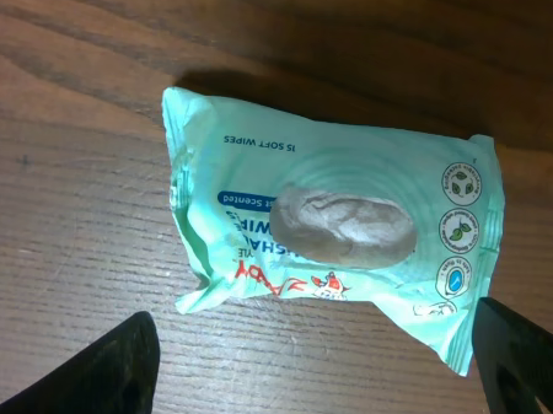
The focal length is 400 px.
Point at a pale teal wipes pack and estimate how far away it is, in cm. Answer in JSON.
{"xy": [248, 149], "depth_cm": 12.1}
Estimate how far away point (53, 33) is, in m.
0.137
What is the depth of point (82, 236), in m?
0.153
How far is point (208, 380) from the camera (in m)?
0.169
